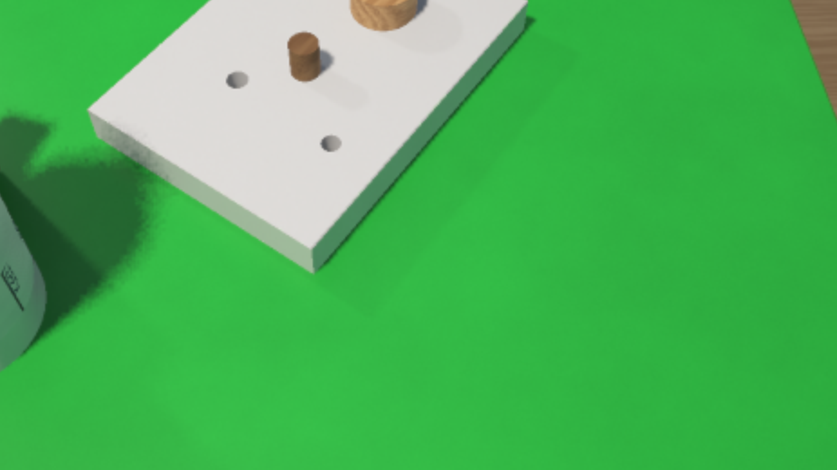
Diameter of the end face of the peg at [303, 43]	0.4 inches
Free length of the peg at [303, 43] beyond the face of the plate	0.6 inches
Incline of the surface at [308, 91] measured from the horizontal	1°
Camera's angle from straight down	33°
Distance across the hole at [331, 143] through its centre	0.3 inches
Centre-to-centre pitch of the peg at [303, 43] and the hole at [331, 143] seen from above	1.4 inches
